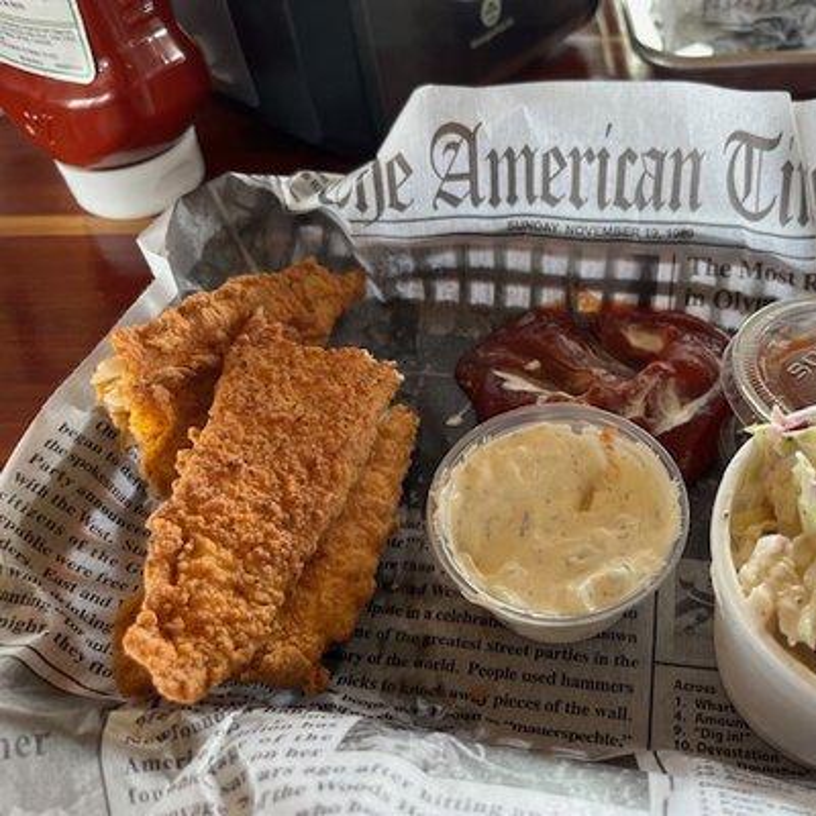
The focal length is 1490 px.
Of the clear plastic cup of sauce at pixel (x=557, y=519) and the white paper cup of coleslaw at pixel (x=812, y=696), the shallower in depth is the white paper cup of coleslaw.
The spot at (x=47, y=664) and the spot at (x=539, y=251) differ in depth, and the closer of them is the spot at (x=47, y=664).
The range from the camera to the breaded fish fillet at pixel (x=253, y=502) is 396 millimeters.
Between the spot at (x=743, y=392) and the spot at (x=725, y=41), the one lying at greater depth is the spot at (x=725, y=41).
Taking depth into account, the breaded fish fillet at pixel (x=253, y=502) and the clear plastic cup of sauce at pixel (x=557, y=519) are 82 millimeters apart.
